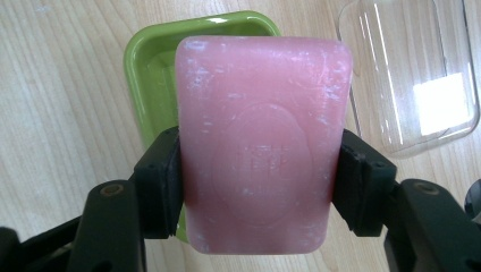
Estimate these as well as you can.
- Depth relative to the camera, the pink soap bar at (262,85) vs the green soap dish at (149,57): closer or farther?
- closer
- Is the pink soap bar at (262,85) narrow enough for a 22 mm grip?
- no
- which direction does the green soap dish at (149,57) need to be dragged to reach the pink soap bar at (262,85), right or left?
- right
